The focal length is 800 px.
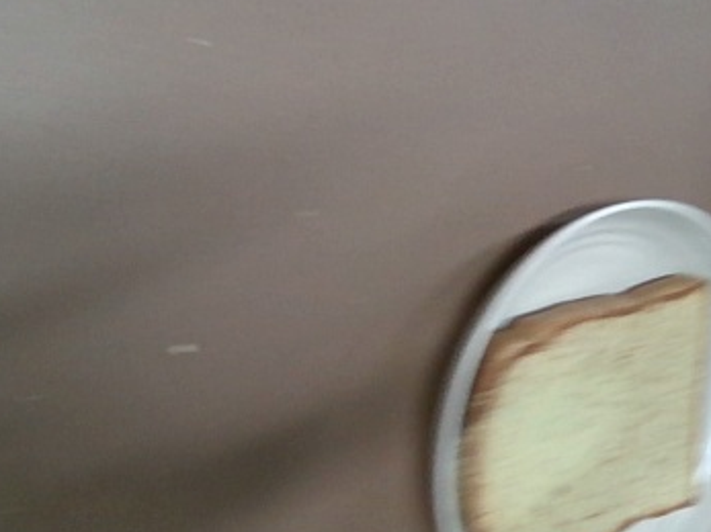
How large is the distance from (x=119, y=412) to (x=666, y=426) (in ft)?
0.814

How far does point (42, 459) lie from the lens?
0.831 ft

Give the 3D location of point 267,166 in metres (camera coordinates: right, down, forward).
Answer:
(-0.029, -0.034, 0.275)

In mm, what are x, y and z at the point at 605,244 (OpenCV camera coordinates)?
(110, -9, 342)

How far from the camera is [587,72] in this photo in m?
0.336

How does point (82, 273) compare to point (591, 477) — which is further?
point (591, 477)

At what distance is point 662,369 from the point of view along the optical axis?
1.179ft

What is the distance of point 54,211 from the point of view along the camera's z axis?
0.806 feet

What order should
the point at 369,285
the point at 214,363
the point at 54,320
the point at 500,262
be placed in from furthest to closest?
the point at 500,262, the point at 369,285, the point at 214,363, the point at 54,320

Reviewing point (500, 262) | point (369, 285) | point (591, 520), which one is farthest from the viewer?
point (591, 520)

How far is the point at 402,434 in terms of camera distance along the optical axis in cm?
31.5

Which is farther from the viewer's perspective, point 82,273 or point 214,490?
point 214,490

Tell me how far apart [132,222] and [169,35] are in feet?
0.195

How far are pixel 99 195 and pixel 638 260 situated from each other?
0.760 feet

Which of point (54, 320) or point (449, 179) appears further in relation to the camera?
point (449, 179)

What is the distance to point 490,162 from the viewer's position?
12.52 inches

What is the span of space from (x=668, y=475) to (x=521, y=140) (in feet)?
0.594

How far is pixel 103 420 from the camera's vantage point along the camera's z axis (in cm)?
26.0

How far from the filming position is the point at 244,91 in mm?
268

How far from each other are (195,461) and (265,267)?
71mm

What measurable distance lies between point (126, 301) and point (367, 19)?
0.423 ft

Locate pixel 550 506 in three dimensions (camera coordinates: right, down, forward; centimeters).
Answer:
(8.4, 10.4, 33.5)

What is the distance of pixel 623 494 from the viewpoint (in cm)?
35.9
